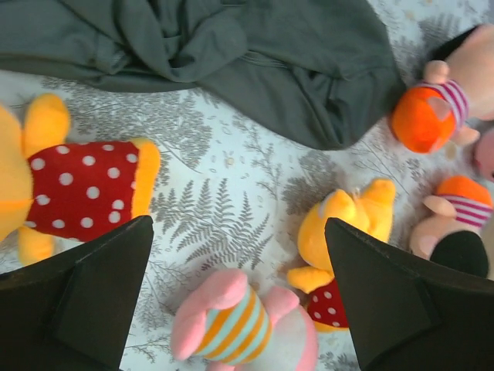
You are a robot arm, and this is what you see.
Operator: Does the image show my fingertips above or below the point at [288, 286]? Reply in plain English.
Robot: The fingertips appear above the point at [288, 286] in the image.
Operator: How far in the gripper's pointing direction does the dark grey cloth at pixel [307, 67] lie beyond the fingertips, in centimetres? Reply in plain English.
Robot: The forward offset of the dark grey cloth from the gripper's fingertips along the approach axis is 21.4cm.
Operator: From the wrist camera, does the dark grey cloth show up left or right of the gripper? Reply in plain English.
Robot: For alignment with the dark grey cloth, the direction of travel is right.
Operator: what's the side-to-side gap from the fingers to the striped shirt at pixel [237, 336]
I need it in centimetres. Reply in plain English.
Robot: The lateral move that lines the hand up with the striped shirt at pixel [237, 336] is 0.2cm to the left.
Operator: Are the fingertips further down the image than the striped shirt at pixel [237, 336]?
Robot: No.
